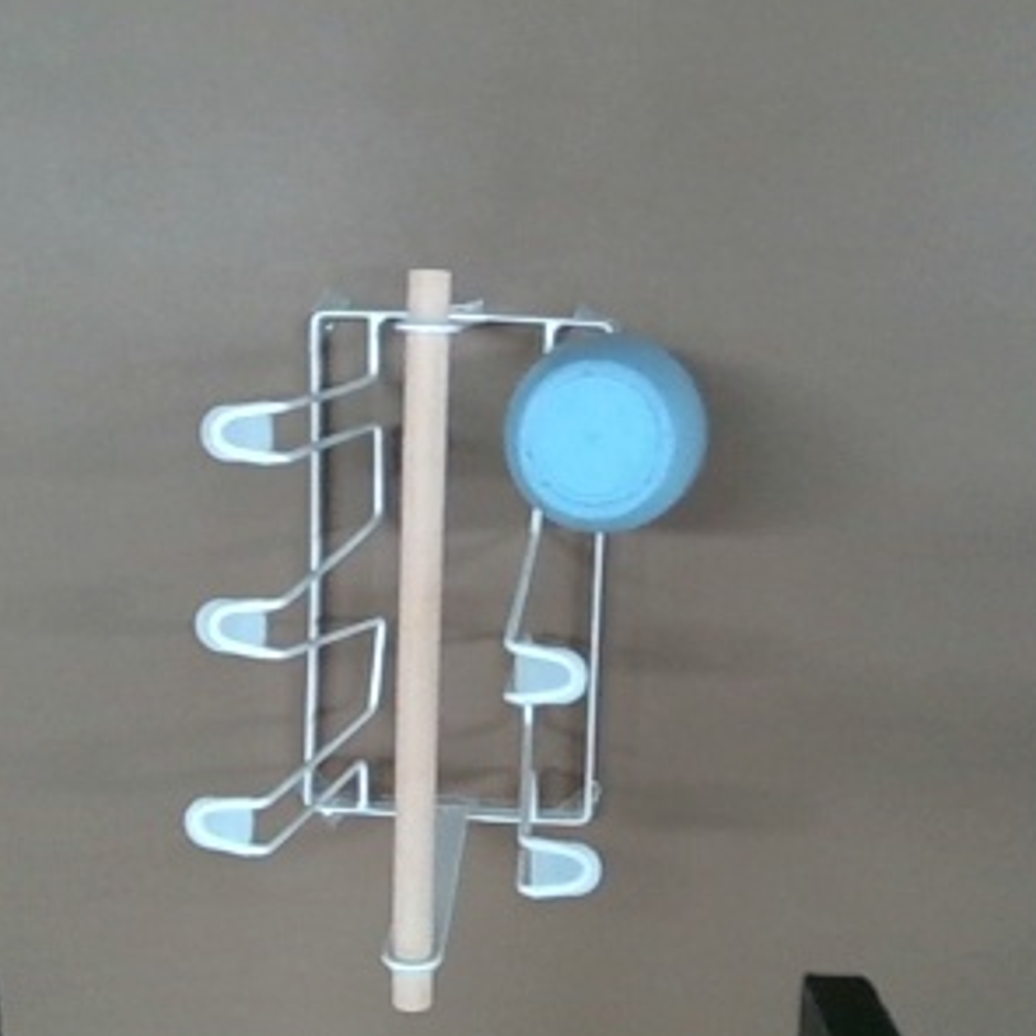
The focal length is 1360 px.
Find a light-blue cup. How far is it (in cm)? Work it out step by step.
Location: (607, 414)
Endpoints: (505, 432), (705, 432)
Size in pixels = 705 − 505 = 200 px
Real size ≈ 6.6 cm
Depth = focal length × real size ÷ size in pixels = 1360 × 6.6 ÷ 200 = 44.9 cm
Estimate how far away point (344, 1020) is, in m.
0.656
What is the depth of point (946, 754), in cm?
61.6
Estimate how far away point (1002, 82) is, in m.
0.569
